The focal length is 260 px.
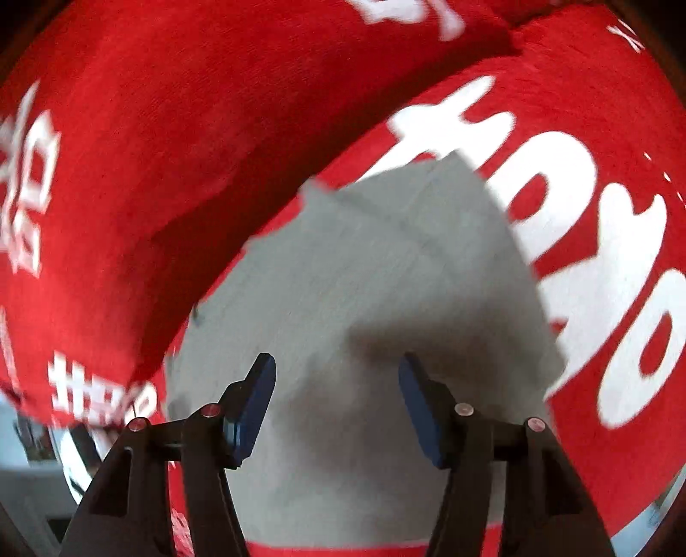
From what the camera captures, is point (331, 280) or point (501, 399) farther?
point (331, 280)

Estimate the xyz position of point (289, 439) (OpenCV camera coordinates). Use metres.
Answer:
(-0.039, 0.116, 0.178)

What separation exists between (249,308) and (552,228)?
24.1 centimetres

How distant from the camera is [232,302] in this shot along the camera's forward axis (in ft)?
0.831

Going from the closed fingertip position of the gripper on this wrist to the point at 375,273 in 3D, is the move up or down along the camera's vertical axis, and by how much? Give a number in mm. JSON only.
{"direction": "up", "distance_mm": 46}

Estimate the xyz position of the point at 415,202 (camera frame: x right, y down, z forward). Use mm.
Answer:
(50, -57, 163)

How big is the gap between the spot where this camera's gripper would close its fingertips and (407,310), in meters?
0.052

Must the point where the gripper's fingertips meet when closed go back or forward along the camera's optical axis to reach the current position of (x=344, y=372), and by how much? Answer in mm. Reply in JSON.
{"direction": "forward", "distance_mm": 37}

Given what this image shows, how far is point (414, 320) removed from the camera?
0.152 m

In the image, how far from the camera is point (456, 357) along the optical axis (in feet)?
0.440

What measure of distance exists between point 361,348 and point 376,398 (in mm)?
33

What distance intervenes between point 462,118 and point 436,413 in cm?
19.0

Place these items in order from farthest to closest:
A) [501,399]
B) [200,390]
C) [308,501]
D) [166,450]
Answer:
[200,390] → [308,501] → [501,399] → [166,450]

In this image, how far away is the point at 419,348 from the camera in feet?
0.483

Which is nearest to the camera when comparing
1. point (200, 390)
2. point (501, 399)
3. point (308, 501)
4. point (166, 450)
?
point (166, 450)

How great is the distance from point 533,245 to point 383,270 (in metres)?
0.094

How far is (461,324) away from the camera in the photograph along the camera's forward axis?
136 millimetres

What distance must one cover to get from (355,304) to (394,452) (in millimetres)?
98

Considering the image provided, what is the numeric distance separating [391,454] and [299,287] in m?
0.136

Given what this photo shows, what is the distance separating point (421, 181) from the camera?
163mm

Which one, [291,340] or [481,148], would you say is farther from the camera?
[291,340]

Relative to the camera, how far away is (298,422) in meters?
0.176

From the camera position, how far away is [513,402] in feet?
0.352

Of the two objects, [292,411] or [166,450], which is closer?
[166,450]

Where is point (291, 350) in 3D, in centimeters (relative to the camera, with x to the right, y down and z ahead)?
(-3.6, 4.6, 19.2)

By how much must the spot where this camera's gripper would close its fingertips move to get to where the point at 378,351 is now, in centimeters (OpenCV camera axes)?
(2.3, 0.2, 3.0)

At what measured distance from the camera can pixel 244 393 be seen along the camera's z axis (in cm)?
8.6
